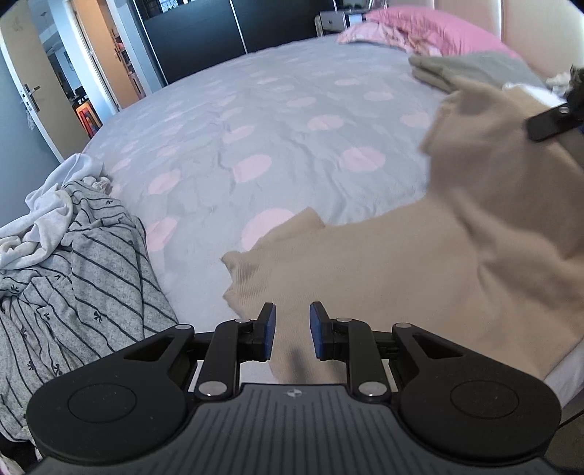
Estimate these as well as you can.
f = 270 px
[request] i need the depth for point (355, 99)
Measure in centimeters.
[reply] 55 cm
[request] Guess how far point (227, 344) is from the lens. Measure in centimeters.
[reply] 8 cm
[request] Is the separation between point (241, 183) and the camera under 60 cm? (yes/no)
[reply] yes
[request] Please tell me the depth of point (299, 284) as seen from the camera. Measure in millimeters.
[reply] 241 mm
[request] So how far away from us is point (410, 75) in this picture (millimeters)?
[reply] 622 mm
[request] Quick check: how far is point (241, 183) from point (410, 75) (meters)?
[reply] 0.61 m
